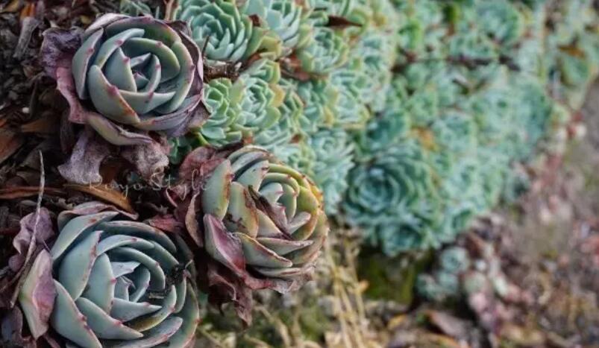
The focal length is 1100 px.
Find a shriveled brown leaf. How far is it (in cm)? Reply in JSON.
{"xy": [39, 294], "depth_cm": 64.2}
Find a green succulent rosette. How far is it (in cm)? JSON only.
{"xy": [133, 79], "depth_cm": 67.6}
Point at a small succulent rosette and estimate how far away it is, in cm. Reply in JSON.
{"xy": [253, 220], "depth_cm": 70.9}
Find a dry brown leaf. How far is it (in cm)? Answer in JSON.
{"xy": [104, 194], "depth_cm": 72.2}
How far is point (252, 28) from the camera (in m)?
0.80
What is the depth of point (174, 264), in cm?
70.7
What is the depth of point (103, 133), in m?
0.69
